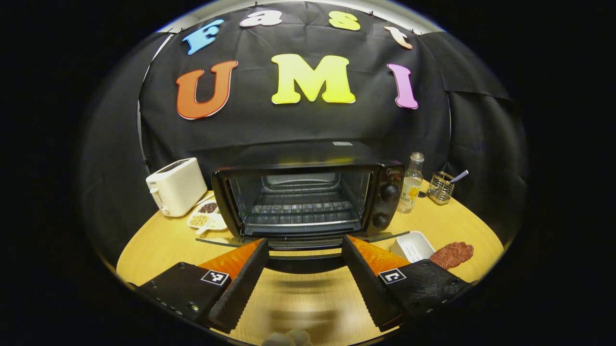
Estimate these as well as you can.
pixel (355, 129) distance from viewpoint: 58.1 centimeters
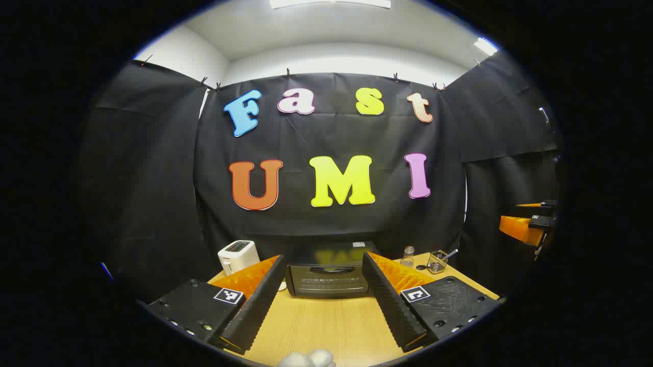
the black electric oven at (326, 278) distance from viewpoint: 44.3 centimeters
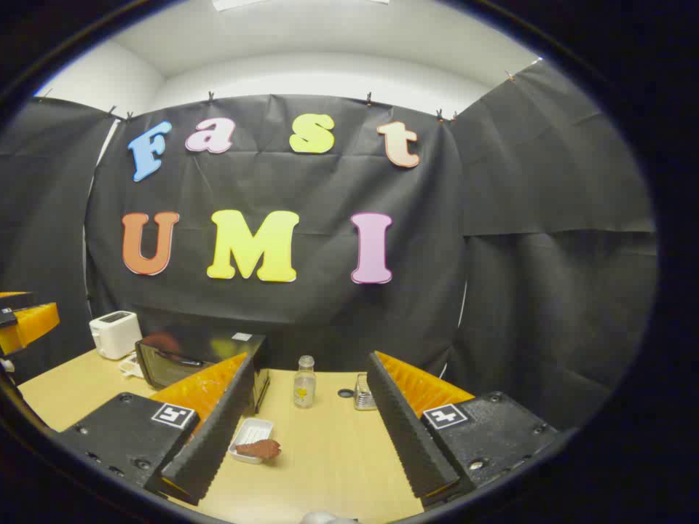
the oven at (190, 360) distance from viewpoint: 39.7 centimeters
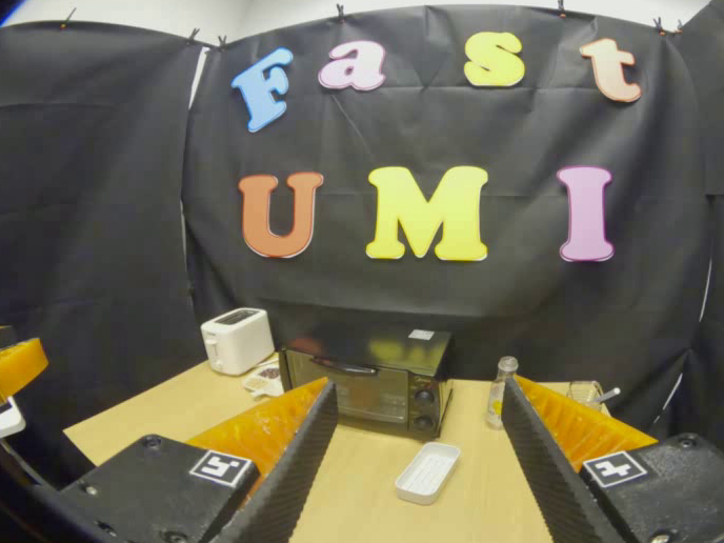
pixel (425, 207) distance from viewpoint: 94.1 centimeters
